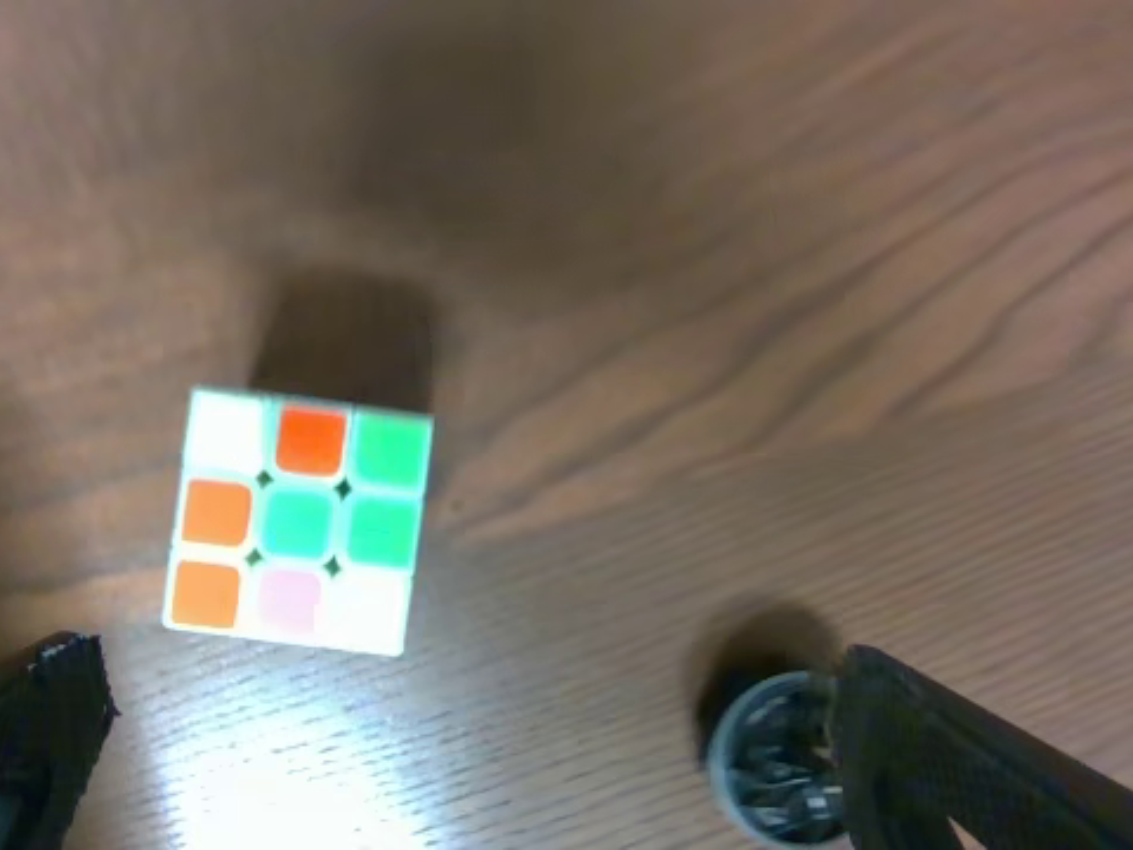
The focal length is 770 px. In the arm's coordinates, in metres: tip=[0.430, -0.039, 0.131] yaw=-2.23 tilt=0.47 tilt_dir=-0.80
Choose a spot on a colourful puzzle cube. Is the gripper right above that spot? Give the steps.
Colourful puzzle cube: pixel (305, 471)
Going straight down, the gripper lands at: (426, 553)
Error right in the picture: about -0.029 m
Error up in the picture: about 0.027 m
Picture right, in the arm's axes = (cos(yaw), sin(yaw)) = (cos(-2.23), sin(-2.23)) = (-0.612, -0.790)
Picture up, in the arm's axes = (-sin(yaw), cos(yaw)) = (0.790, -0.612)
Move = error right * picture right + error up * picture up = -0.029 * (-0.612, -0.790) + 0.027 * (0.790, -0.612) = (0.039, 0.006) m
Target = tip + move = (0.430, -0.039) + (0.039, 0.006) = (0.469, -0.033) m
Distance to move = sqrt(0.039^2 + 0.006^2) = 0.039 m
Lined up (within 0.02 m)? 0.039 >= 0.02, so no
